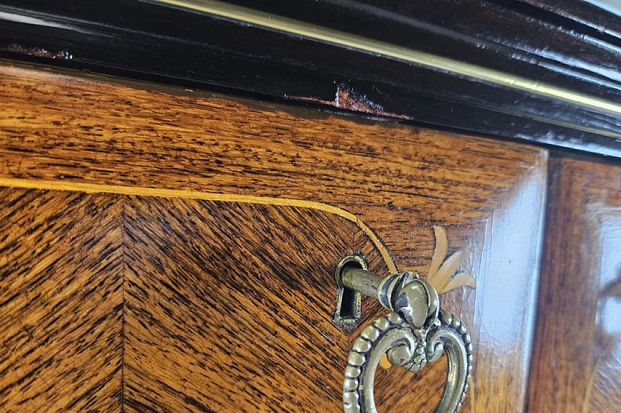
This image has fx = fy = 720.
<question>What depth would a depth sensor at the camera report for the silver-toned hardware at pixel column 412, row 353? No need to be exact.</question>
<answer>0.18 metres</answer>
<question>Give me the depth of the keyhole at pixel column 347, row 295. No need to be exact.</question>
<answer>0.20 metres</answer>
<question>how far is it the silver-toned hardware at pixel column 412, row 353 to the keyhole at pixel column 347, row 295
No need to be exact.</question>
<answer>0.03 metres</answer>
